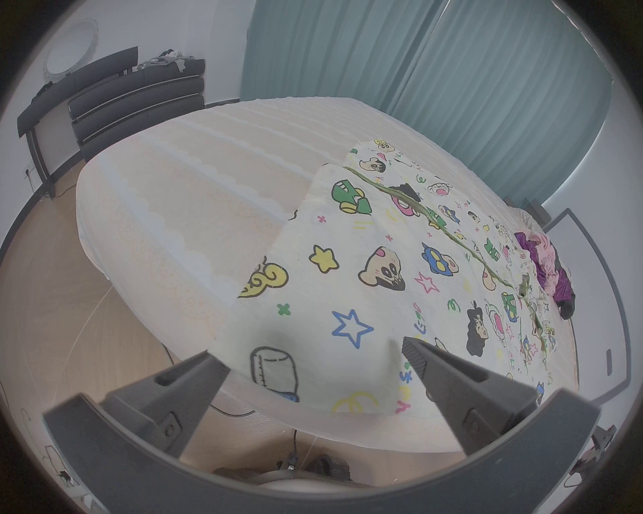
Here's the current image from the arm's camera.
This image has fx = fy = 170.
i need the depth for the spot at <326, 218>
Roughly 148 mm
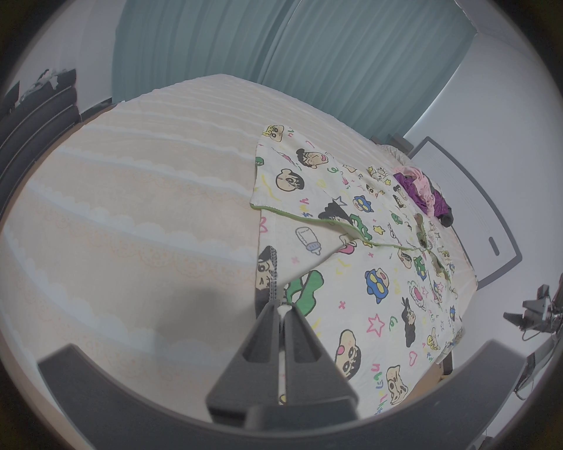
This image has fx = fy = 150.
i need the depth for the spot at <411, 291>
Roughly 181 mm
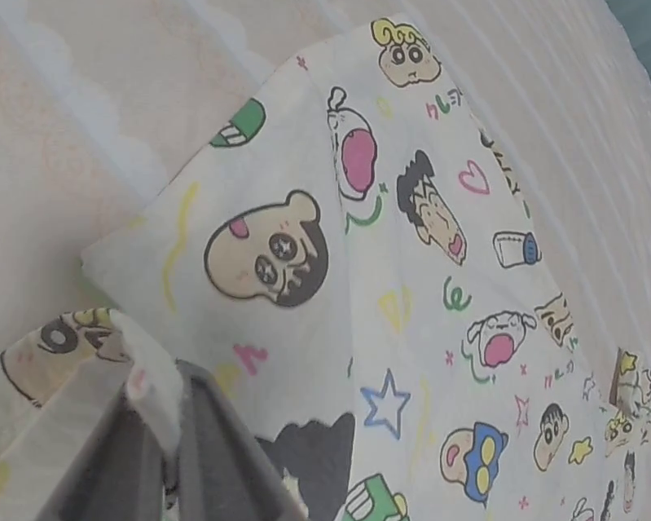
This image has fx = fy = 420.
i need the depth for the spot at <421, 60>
Roughly 245 mm
